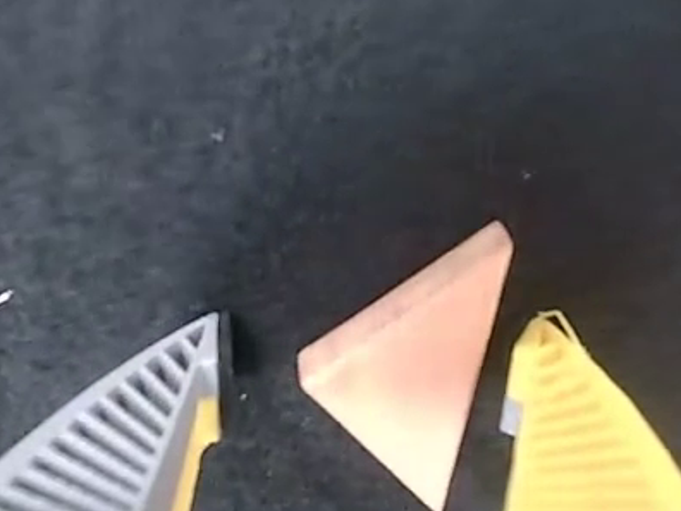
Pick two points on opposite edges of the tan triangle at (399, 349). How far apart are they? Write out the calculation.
True size ≈ 2.2 cm
Edges: (331, 331), (479, 371)
Size in the image = √((479 − 331)² + (371 − 331)²) = 153 px
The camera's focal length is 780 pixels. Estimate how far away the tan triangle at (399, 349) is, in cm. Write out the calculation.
Distance from the camera = focal length × true size / size in the image = 780 × 2.2 / 153 = 11.2 cm
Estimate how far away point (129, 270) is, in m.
0.105
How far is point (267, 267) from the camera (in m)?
0.105
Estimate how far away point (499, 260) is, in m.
0.103
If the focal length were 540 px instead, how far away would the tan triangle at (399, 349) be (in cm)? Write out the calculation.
Distance from the camera = focal length × true size / size in the image = 540 × 2.2 / 153 = 7.8 cm
